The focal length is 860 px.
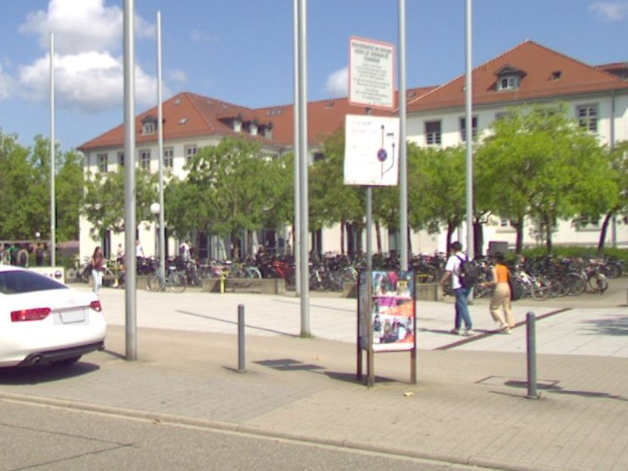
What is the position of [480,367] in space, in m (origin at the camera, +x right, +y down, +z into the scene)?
(2.11, 1.70, 12.08)

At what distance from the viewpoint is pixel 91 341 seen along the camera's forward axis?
999cm

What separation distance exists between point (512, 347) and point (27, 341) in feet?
28.3

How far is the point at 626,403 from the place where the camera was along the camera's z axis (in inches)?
356

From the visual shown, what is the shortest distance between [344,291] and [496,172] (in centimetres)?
586

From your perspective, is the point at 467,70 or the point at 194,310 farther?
the point at 467,70

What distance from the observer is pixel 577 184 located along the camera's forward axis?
29.8 m

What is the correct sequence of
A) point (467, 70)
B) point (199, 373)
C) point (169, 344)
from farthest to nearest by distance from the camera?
point (467, 70) > point (169, 344) > point (199, 373)

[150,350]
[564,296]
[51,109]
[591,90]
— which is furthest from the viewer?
[591,90]

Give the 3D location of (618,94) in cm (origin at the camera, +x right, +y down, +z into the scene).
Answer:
(1886, -877, 6072)

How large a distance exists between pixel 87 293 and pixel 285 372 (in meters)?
2.63

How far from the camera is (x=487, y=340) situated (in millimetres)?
16623

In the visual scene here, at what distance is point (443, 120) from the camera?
65406mm

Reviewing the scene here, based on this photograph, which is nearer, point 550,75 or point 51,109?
point 51,109

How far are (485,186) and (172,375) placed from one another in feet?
67.0

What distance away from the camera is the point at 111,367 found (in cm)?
1066

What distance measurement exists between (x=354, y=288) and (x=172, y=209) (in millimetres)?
9961

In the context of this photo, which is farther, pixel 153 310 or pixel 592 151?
pixel 592 151

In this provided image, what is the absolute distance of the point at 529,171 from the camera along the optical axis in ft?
96.7

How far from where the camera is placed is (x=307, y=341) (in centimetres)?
1531

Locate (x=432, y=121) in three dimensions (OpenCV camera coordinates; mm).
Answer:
(8215, -8084, 65911)

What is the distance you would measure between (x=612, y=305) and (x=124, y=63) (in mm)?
17587

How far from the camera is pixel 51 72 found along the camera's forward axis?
33.1 meters
